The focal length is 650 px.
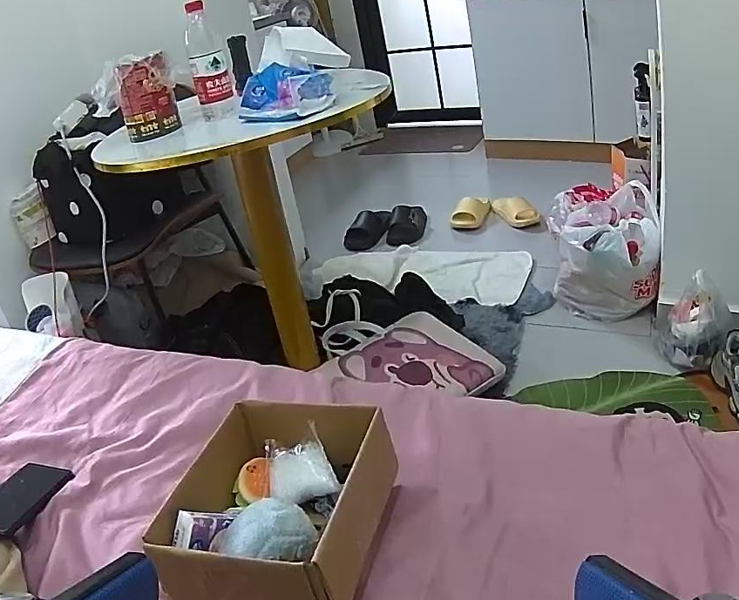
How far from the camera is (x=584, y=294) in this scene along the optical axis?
1.528 meters

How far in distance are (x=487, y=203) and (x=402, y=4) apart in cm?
139.7

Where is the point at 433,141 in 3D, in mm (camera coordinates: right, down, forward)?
(302, -763, 3029)

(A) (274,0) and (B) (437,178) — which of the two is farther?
(A) (274,0)

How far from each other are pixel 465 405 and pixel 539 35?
2.110 meters

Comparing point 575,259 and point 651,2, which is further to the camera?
point 651,2

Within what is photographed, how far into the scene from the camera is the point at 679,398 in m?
1.244

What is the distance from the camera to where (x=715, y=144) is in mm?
1217

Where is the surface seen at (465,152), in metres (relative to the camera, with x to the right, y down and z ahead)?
(0.422, -0.659, 2.808)

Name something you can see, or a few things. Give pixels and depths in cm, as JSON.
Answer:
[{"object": "open cardboard box", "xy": [258, 593], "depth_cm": 42.9}, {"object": "pale blue fluffy cloth", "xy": [267, 531], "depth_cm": 45.9}, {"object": "orange-and-green plush", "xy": [253, 480], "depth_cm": 57.5}]

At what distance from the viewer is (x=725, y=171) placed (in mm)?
1233

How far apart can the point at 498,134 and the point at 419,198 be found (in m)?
0.519

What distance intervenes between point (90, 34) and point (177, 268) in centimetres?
74.1

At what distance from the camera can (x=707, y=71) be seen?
3.770ft

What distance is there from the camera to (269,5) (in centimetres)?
283.8

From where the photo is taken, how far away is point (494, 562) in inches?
19.32

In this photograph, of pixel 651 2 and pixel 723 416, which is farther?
pixel 651 2

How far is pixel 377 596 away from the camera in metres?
0.478
